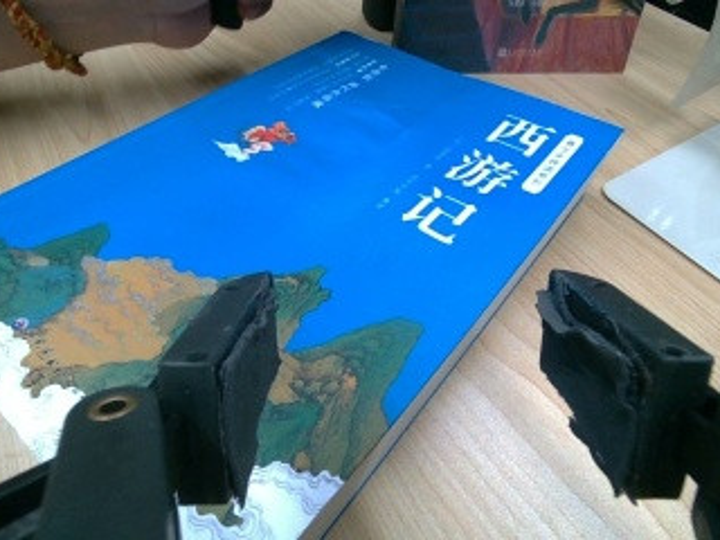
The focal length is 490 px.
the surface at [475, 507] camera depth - 0.154 meters
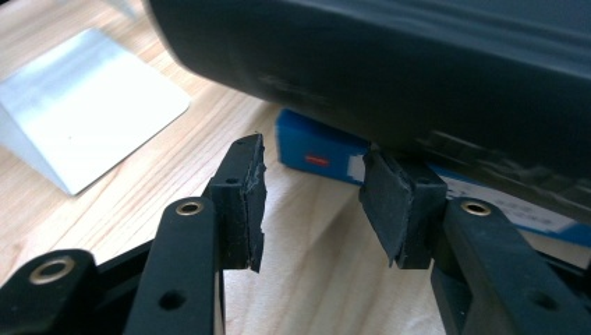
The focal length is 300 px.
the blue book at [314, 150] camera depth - 0.135 meters
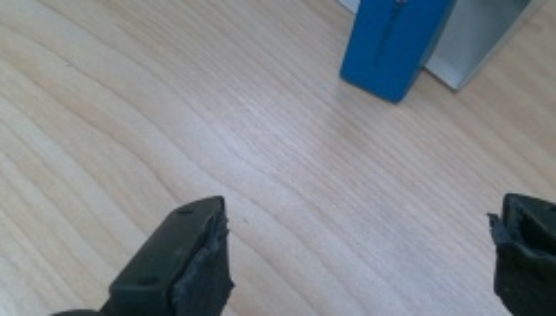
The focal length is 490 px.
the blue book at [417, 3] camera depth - 0.160 meters
